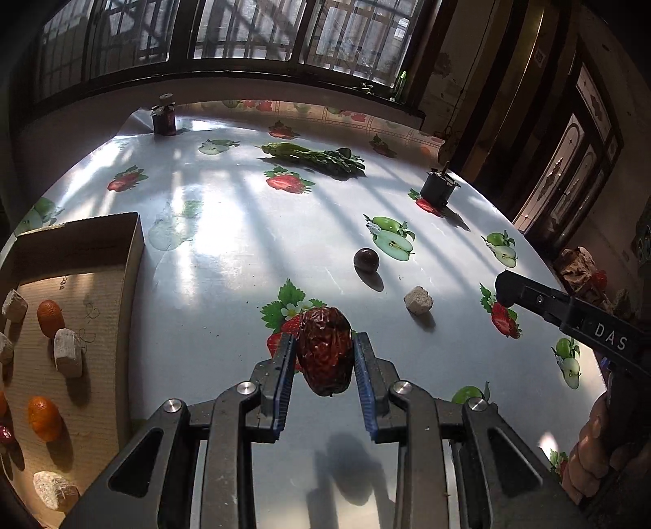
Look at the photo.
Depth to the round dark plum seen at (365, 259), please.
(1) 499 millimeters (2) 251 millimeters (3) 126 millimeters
2
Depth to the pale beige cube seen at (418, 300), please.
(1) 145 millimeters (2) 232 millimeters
2
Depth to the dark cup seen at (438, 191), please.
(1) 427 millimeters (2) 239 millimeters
1
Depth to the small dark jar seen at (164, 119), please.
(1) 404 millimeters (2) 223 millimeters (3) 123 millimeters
1
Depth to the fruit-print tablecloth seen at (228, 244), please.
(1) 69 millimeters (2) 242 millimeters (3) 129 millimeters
2
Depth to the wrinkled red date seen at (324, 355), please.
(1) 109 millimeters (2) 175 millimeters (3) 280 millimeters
1
